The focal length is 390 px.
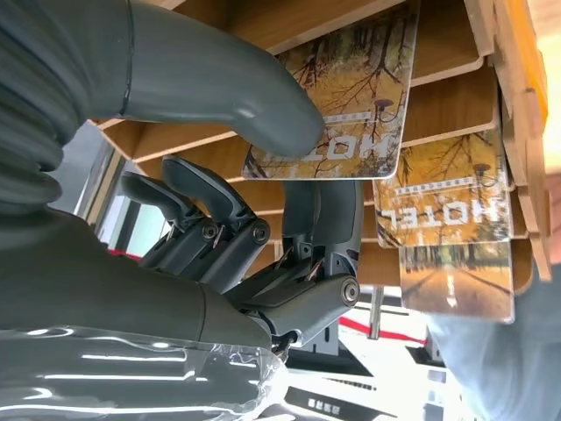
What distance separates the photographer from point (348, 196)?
0.488 ft

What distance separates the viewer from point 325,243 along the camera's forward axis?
14.7 centimetres

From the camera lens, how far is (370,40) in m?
0.14

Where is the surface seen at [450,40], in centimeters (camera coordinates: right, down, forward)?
(5.4, -5.4, 12.0)

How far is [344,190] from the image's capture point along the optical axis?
0.15 m

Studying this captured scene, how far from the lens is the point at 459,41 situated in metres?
0.12

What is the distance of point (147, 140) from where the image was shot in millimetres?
242

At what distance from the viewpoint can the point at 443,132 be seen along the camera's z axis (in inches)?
5.31

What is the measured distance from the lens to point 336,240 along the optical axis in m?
0.15

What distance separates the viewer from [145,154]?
0.24 m
